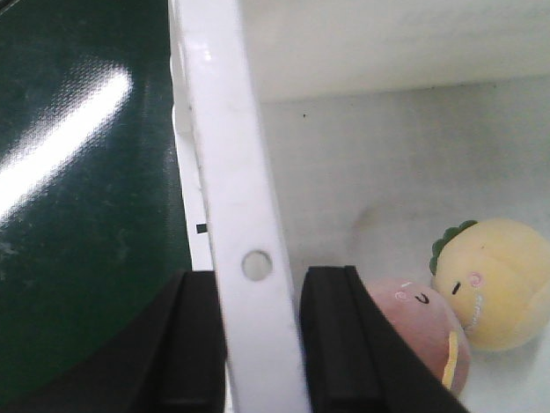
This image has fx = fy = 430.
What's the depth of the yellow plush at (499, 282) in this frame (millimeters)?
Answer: 277 millimeters.
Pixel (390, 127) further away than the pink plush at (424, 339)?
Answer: Yep.
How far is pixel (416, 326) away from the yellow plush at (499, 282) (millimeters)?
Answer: 72 millimeters.
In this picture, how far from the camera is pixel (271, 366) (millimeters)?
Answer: 86 millimeters.
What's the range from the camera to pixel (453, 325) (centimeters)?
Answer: 24.5 centimeters.
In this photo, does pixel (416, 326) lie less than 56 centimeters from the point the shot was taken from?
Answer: Yep.
